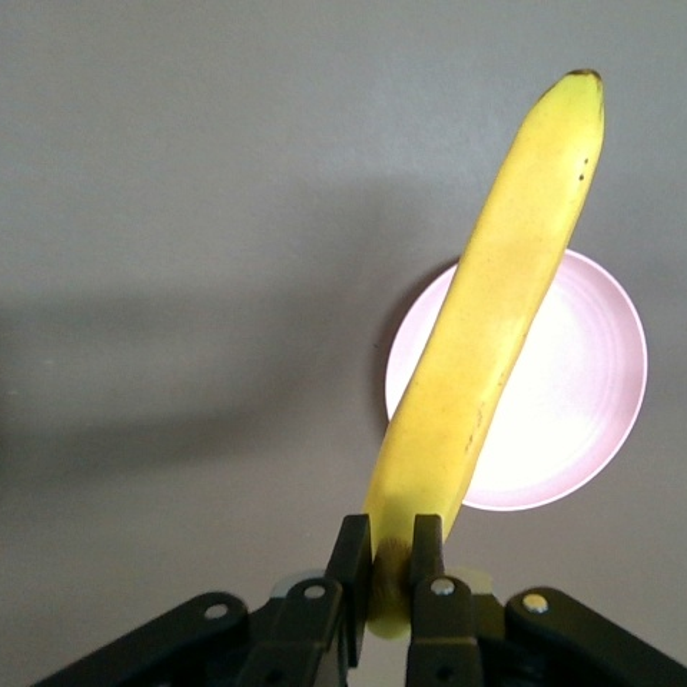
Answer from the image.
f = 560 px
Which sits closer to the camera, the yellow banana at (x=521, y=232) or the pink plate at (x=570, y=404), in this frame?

the yellow banana

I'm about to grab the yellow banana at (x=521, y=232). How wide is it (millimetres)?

approx. 23 millimetres

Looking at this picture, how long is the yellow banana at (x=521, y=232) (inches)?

approx. 6.0 inches

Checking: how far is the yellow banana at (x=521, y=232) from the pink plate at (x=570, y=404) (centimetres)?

approx. 29.2 centimetres

